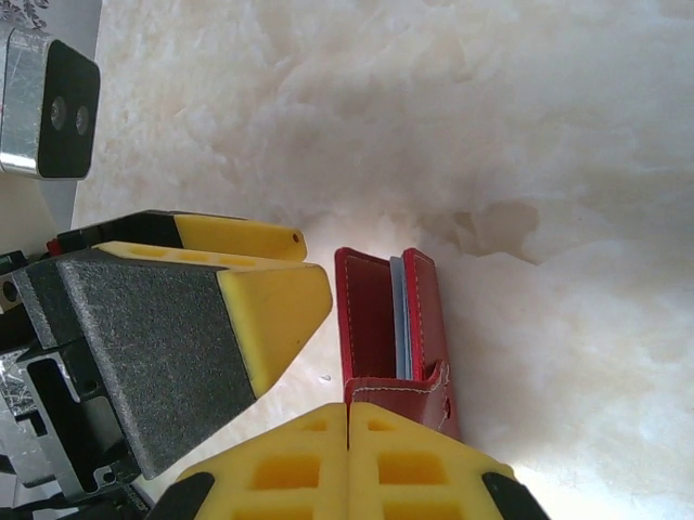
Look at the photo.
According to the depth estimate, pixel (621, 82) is 6.5 inches from the camera.
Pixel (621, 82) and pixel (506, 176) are 2.1 inches apart.
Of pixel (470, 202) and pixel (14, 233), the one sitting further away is pixel (470, 202).
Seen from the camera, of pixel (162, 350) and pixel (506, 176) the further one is pixel (506, 176).
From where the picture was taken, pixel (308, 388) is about 10.3 inches away.
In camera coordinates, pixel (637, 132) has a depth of 6.4 inches.
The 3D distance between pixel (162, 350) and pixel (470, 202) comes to 6.0 inches.
